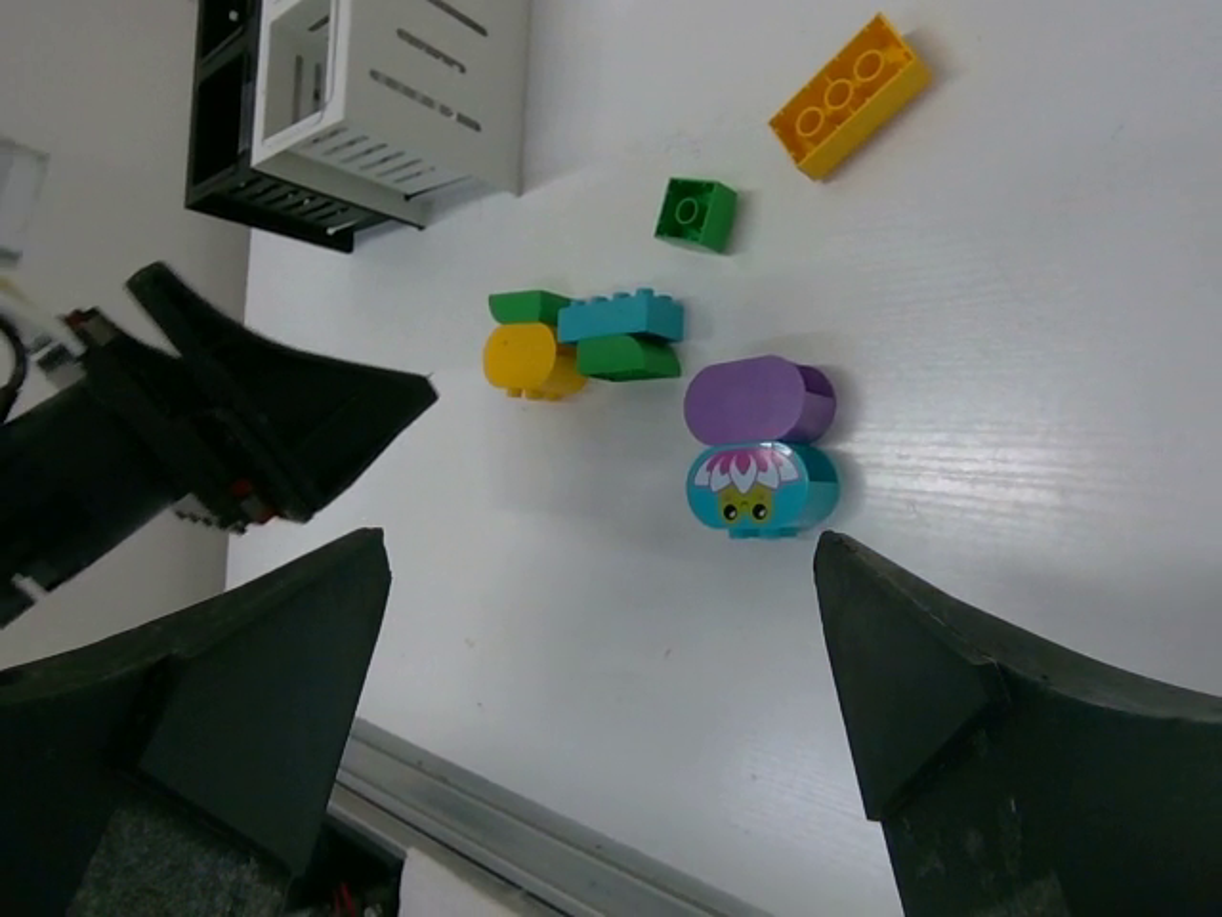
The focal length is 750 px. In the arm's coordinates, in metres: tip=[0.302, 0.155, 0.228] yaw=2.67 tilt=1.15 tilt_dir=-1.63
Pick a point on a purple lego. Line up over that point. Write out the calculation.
Purple lego: pixel (757, 400)
Going straight down, the gripper lands at: (956, 548)
Gap right in the image ≈ -0.072 m
Gap up in the image ≈ 0.064 m
Image right, in the arm's axes = (cos(yaw), sin(yaw)) = (cos(2.67), sin(2.67)) = (-0.891, 0.454)
Image up, in the arm's axes = (-sin(yaw), cos(yaw)) = (-0.454, -0.891)
Move = gap right · image right + gap up · image up = -0.072 · (-0.891, 0.454) + 0.064 · (-0.454, -0.891) = (0.035, -0.090) m
Goal = tip + move = (0.302, 0.155) + (0.035, -0.090) = (0.337, 0.065) m
Distance to move = √(0.035² + (-0.090)²) = 0.097 m
Lined up to begin with (within 0.02 m)? 0.097 ≥ 0.02, so no
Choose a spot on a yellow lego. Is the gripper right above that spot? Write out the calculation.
Yellow lego: pixel (875, 75)
Going straight down, the gripper lands at: (956, 548)
Gap right in the image ≈ -0.014 m
Gap up in the image ≈ 0.199 m
Image right, in the arm's axes = (cos(yaw), sin(yaw)) = (cos(2.67), sin(2.67)) = (-0.891, 0.454)
Image up, in the arm's axes = (-sin(yaw), cos(yaw)) = (-0.454, -0.891)
Move = gap right · image right + gap up · image up = -0.014 · (-0.891, 0.454) + 0.199 · (-0.454, -0.891) = (-0.078, -0.184) m
Goal = tip + move = (0.302, 0.155) + (-0.078, -0.184) = (0.224, -0.029) m
Distance to move = √((-0.078)² + (-0.184)²) = 0.200 m
Lined up (within 0.02 m)? 0.200 ≥ 0.02, so no
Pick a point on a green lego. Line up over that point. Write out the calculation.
Green lego: pixel (697, 209)
Going straight down, the gripper lands at: (956, 548)
Gap right in the image ≈ -0.109 m
Gap up in the image ≈ 0.167 m
Image right, in the arm's axes = (cos(yaw), sin(yaw)) = (cos(2.67), sin(2.67)) = (-0.891, 0.454)
Image up, in the arm's axes = (-sin(yaw), cos(yaw)) = (-0.454, -0.891)
Move = gap right · image right + gap up · image up = -0.109 · (-0.891, 0.454) + 0.167 · (-0.454, -0.891) = (0.021, -0.198) m
Goal = tip + move = (0.302, 0.155) + (0.021, -0.198) = (0.323, -0.043) m
Distance to move = √(0.021² + (-0.198)²) = 0.199 m
Lined up to begin with (within 0.02 m)? 0.199 ≥ 0.02, so no
